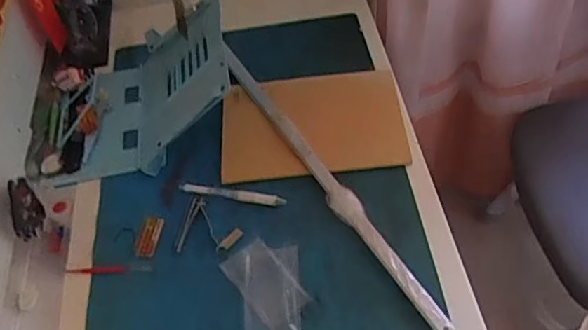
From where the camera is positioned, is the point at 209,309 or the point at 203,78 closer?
the point at 209,309

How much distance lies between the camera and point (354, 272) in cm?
59.4

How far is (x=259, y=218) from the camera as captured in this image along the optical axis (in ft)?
2.149

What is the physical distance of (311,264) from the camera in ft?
1.980

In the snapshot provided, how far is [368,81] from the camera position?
32.32 inches

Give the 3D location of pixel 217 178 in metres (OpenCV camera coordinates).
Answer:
(-0.095, 0.018, 0.695)

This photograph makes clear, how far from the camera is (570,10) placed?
37.51 inches

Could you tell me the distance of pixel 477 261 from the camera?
4.468 ft

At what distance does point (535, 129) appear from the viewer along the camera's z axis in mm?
1114

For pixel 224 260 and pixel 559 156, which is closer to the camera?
pixel 224 260

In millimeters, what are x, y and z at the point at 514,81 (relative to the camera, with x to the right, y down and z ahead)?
(452, -171, 1087)

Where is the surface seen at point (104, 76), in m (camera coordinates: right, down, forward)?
(-0.278, -0.129, 0.837)

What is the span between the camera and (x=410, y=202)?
0.658 m

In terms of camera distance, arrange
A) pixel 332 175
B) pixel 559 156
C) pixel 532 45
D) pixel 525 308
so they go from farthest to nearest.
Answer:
pixel 525 308, pixel 559 156, pixel 532 45, pixel 332 175

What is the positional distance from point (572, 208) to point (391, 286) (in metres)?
0.775

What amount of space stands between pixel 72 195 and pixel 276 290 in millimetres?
310

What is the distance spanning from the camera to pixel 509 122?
1184 millimetres

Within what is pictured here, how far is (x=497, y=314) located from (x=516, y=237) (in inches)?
8.18

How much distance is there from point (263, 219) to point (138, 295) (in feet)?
0.537

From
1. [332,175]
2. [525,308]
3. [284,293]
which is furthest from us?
[525,308]

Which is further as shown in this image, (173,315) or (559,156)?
(559,156)

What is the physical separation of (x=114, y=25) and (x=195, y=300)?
21.29 inches

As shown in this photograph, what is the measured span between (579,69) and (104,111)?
0.972 m
